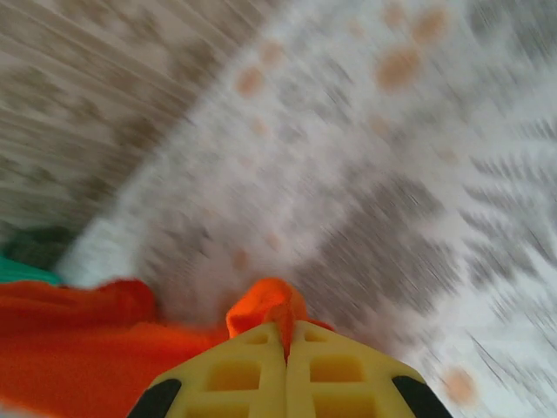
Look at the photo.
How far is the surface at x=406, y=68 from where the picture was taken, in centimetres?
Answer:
28.8 centimetres.
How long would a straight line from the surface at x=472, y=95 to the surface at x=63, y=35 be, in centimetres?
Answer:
40.8 centimetres.
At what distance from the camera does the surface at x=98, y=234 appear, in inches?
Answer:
21.9 inches.
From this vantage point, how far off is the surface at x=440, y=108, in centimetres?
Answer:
26.4 centimetres.
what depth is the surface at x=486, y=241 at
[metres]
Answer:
0.229 metres.
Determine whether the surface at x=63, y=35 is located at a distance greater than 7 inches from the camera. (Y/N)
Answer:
Y.
